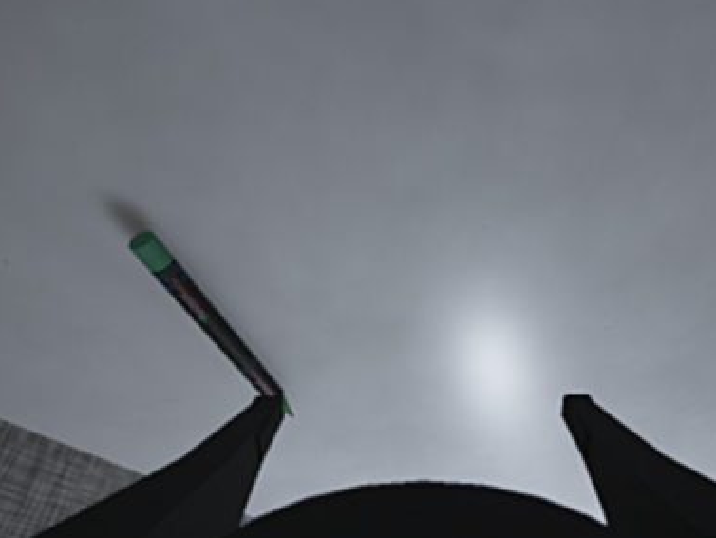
Question: The spot at pixel (306, 413): lateral and vertical shift needed to align the TCP in centimeters? Roughly is fine.
Answer: 8 cm left, then 10 cm down

Question: Camera distance of the marker in centimeters? Roughly is fine.
Answer: 23 cm

Question: how much do we shift the wrist sideways to center the fingers on the marker
(Unit: centimeters) Roughly is fine.
Answer: 11 cm left

Question: Where does the spot at pixel (242, 80) sit relative to the end effector, in its frame, along all three axes in centimeters? Roughly is fine.
Answer: 6 cm left, then 9 cm up, then 7 cm forward

Question: The spot at pixel (306, 413): still ahead of the fingertips after they advance 20 cm in the direction they face? Reply YES or NO.
Answer: NO

